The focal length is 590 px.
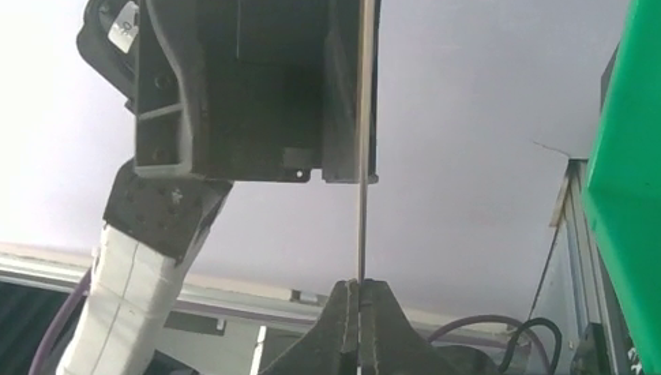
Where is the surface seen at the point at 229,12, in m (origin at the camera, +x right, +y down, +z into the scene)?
(-0.039, -0.069, 0.240)

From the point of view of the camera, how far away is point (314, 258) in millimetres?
819

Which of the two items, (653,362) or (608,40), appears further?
(608,40)

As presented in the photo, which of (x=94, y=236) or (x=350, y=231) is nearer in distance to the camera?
(x=350, y=231)

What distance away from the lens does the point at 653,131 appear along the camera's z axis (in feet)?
0.78

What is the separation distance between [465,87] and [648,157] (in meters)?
0.39

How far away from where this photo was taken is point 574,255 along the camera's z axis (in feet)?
1.97

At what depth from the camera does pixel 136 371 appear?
1.502ft

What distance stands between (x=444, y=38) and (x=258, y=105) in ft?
1.28

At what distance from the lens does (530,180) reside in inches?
26.35

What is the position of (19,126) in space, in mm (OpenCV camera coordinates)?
(-404, -79, 801)

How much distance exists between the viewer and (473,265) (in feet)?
2.52

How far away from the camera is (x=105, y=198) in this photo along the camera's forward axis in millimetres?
845

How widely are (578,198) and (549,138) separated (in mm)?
72

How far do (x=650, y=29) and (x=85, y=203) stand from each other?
31.22 inches

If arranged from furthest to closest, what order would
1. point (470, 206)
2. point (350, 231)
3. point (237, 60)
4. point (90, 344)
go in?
point (350, 231), point (470, 206), point (90, 344), point (237, 60)

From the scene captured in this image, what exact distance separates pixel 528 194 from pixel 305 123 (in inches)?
19.50

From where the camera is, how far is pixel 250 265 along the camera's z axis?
0.86 metres

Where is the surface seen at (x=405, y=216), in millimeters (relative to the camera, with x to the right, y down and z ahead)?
(96, 37, 742)

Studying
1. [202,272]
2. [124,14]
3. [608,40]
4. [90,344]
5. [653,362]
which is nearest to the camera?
[653,362]

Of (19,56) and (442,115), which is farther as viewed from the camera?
(19,56)

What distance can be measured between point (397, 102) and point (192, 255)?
33.6 centimetres

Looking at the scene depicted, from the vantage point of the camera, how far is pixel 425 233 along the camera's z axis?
75.2 cm
